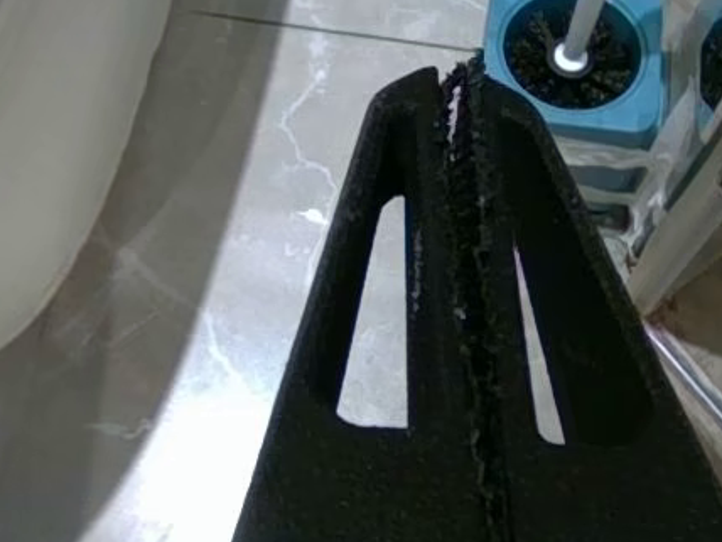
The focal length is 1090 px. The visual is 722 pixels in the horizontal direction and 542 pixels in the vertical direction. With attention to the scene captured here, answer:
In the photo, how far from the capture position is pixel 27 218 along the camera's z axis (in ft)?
2.130

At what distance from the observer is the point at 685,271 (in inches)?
23.17

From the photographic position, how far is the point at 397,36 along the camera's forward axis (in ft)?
2.595

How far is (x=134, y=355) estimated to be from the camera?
718 millimetres

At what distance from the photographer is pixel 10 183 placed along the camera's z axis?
2.046 feet

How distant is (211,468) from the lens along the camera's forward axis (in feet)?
2.290

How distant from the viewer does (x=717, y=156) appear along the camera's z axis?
488mm

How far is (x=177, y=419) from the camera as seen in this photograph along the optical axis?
2.316 feet

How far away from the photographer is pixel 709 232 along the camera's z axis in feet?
1.747

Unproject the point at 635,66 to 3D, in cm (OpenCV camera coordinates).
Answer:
(15.3, -11.6, 60.4)
